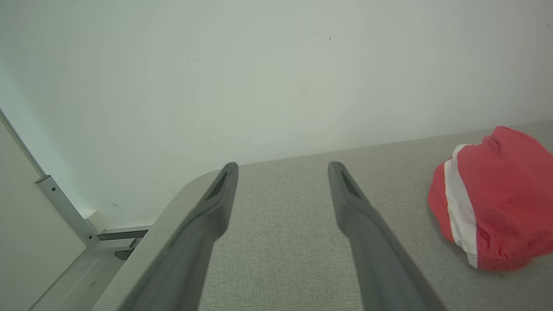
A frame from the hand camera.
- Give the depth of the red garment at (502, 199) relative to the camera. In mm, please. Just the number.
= 213
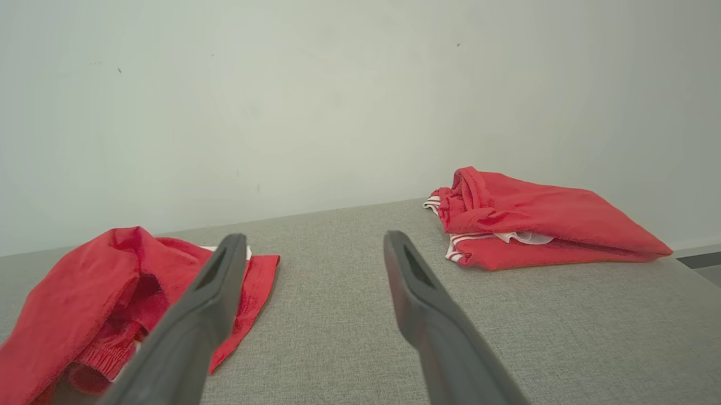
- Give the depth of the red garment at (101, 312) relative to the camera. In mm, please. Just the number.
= 222
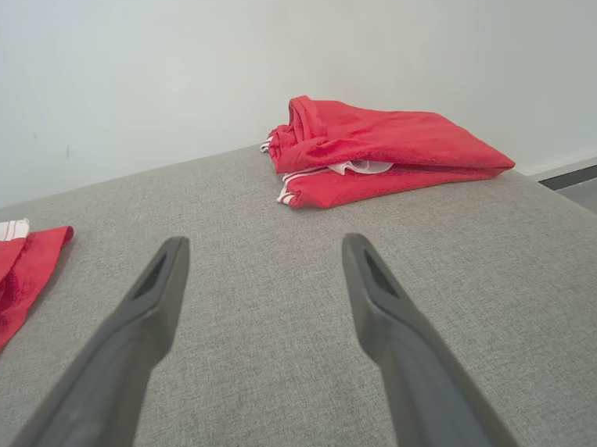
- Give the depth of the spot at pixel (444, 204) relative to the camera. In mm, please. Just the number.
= 319
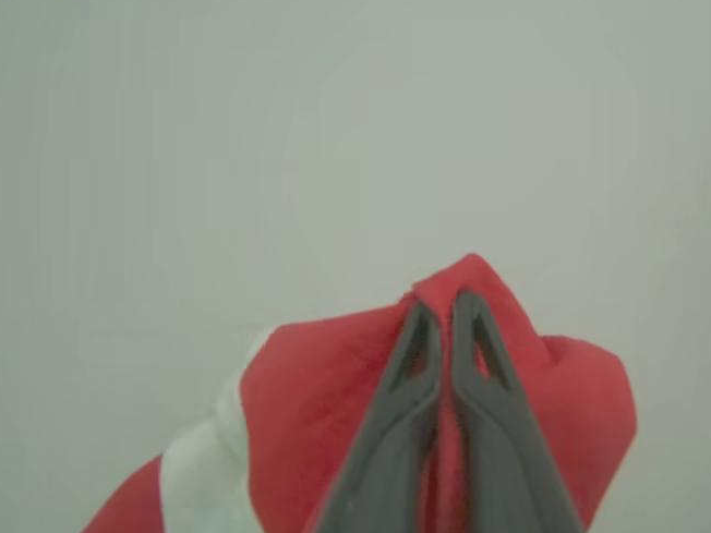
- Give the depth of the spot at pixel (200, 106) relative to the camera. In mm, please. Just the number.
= 343
